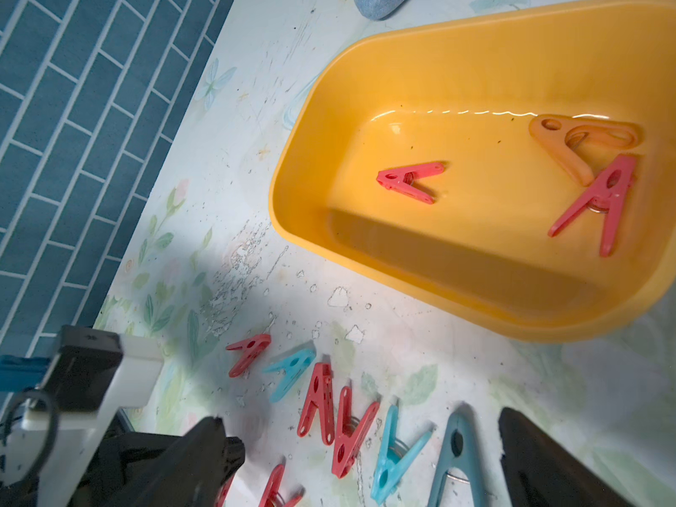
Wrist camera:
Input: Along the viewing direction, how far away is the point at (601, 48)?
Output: ~15.2 cm
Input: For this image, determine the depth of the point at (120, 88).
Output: ~54.4 cm
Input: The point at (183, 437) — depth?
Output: ~8.7 cm
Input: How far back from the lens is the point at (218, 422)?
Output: ~9.8 cm
